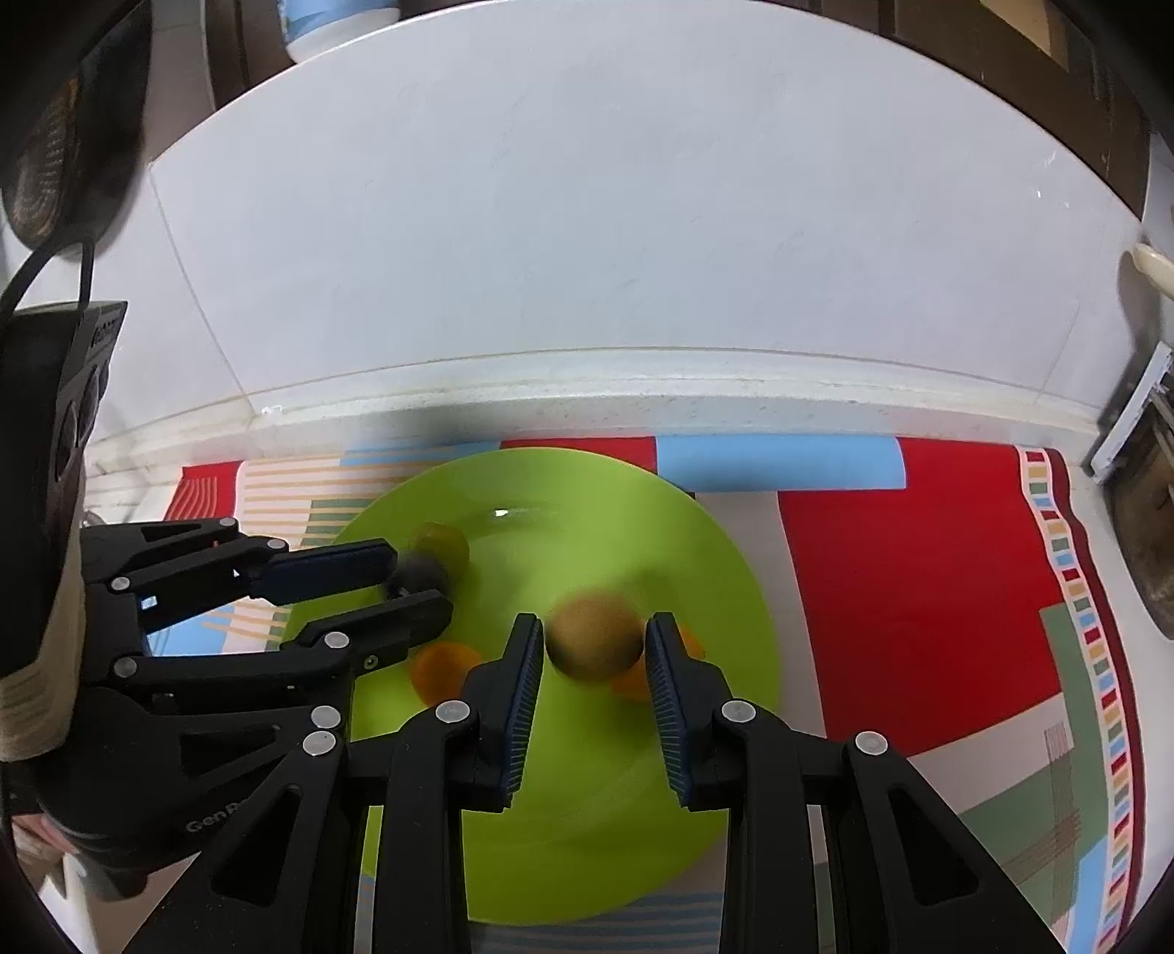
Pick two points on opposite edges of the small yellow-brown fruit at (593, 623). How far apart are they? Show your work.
True size ~ 2.5 cm
Endpoints: (593, 590), (593, 682)
Size in the image = 682 - 590 = 92 px
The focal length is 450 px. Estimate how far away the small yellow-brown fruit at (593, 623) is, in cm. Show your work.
Distance = focal length * true size / size in the image = 450 * 2.5 / 92 = 12.2 cm
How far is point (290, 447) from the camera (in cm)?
25.7
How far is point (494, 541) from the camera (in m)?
0.218
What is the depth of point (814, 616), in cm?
19.1
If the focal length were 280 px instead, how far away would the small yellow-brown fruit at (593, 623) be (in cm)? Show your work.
Distance = focal length * true size / size in the image = 280 * 2.5 / 92 = 7.6 cm
